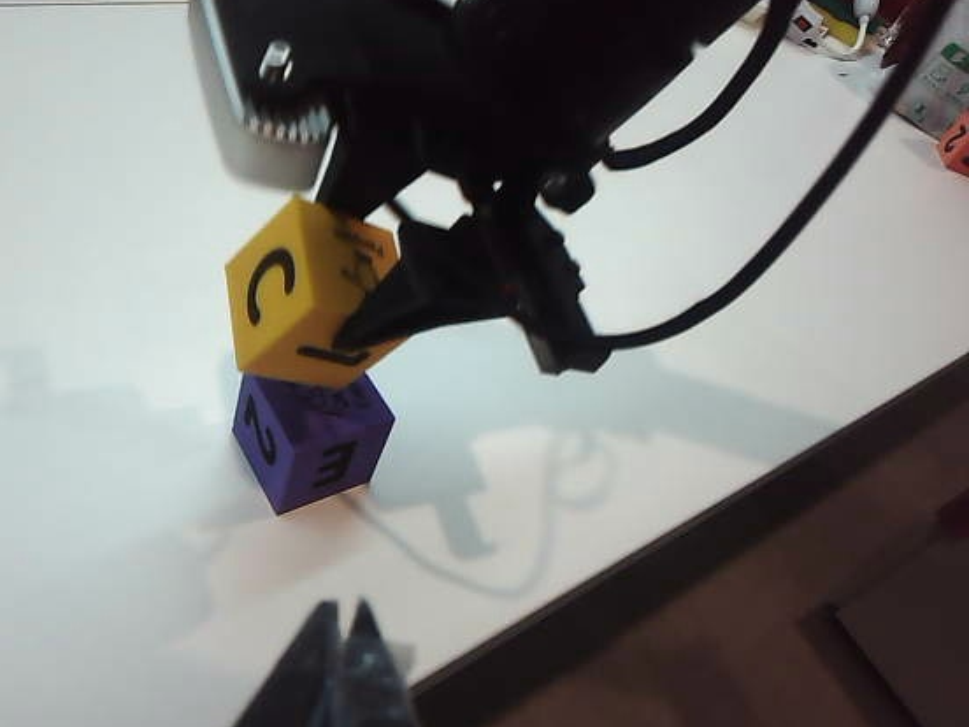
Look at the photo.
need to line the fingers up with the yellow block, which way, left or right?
left
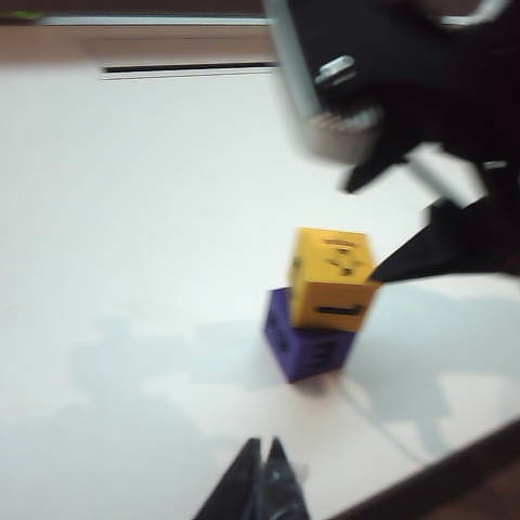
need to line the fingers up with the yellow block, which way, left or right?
right
